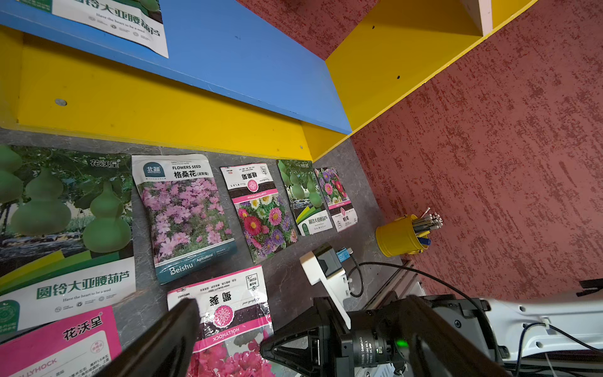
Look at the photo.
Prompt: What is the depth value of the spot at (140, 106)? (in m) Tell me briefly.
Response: Along the camera's viewing axis, the spot at (140, 106) is 0.319 metres out.

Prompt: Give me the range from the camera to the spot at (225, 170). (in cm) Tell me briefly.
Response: Seen from the camera, the spot at (225, 170) lies at a depth of 38.7 centimetres.

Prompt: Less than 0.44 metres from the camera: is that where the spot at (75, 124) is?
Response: yes

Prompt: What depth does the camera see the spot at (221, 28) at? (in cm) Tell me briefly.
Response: The estimated depth of the spot at (221, 28) from the camera is 30.5 centimetres.

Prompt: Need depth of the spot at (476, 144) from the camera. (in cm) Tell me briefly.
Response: Seen from the camera, the spot at (476, 144) lies at a depth of 61.9 centimetres.

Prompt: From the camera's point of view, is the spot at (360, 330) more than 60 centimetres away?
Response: no

